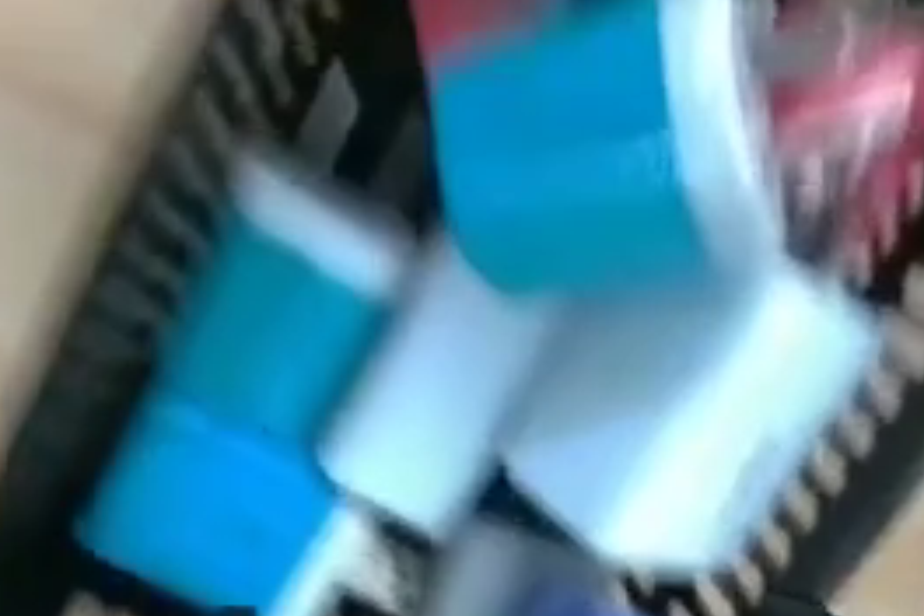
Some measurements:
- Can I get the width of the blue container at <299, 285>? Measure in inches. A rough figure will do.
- It measures about 1 inch.
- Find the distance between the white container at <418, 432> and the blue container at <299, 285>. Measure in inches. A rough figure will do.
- My estimate is 1 inch.
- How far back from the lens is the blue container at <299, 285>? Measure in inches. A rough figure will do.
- About 6 inches.
